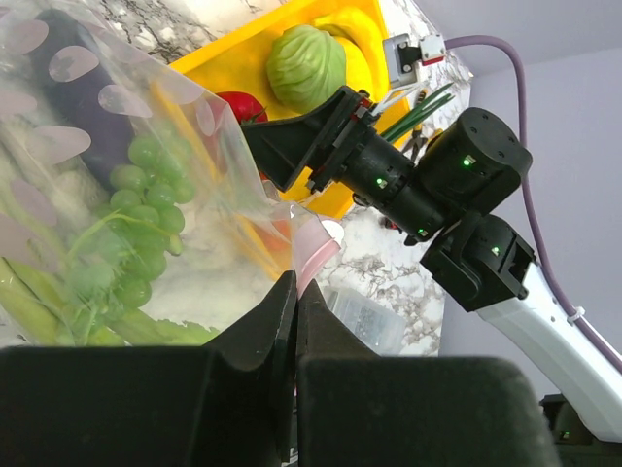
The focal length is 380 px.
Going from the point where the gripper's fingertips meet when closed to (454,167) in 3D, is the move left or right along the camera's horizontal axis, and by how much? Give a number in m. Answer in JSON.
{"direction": "right", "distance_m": 0.114}

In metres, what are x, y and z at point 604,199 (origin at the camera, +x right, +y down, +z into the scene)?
(0.588, -0.077, 0.762)

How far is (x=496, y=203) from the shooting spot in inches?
11.67

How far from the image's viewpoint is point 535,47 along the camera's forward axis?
82.1 cm

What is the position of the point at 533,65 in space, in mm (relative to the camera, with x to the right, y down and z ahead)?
(515, -404, 882)

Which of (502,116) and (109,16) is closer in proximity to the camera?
(109,16)

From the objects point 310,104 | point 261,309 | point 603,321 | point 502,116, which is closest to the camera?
point 261,309

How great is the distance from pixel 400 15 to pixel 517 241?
0.540 meters

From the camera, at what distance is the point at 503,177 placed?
0.280 meters

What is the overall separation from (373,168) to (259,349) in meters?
0.273

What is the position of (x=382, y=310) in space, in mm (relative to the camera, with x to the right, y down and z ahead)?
(122, 129, 678)

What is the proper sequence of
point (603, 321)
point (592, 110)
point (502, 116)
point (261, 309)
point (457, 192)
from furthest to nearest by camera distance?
point (502, 116), point (592, 110), point (603, 321), point (457, 192), point (261, 309)

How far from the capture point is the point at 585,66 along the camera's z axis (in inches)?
31.99

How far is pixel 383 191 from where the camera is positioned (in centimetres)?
33.5

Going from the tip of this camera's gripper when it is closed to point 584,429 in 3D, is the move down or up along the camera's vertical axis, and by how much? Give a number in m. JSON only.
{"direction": "down", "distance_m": 0.175}

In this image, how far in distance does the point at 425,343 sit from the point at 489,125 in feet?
2.161

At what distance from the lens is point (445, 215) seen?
330mm

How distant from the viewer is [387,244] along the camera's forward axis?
0.707m

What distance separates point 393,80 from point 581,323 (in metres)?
0.276

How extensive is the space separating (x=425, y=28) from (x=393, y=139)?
1.123 feet

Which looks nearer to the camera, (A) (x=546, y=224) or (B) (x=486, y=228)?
(B) (x=486, y=228)

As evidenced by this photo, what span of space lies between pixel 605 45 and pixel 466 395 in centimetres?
104.4

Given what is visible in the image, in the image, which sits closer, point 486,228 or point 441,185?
point 441,185

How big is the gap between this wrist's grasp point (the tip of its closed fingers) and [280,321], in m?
0.054

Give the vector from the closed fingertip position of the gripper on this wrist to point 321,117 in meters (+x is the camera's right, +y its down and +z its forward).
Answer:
(0.012, -0.116, 0.157)

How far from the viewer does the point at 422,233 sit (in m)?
0.343

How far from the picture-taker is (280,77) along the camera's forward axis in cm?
42.7
